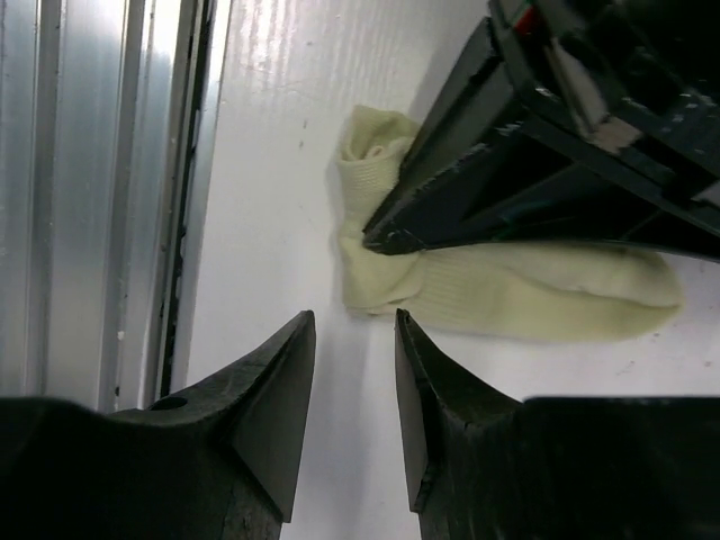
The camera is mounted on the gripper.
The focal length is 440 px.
Between the surface at x=299, y=286 and the surface at x=564, y=91, the distance is 12 centimeters.
The surface at x=375, y=261 lies at roughly 17 centimeters from the camera.
Measured from the camera, the surface at x=564, y=91 is 10 centimeters away.
From the viewpoint of this photo, the surface at x=510, y=26 is 12 centimeters away.
distance from the surface at x=510, y=26 to the surface at x=153, y=179 is roughly 14 centimeters
The surface at x=237, y=24 appears at a camera distance of 16 centimeters.
Taking depth into account, the surface at x=375, y=261 and the surface at x=539, y=97 are 9 centimeters apart.
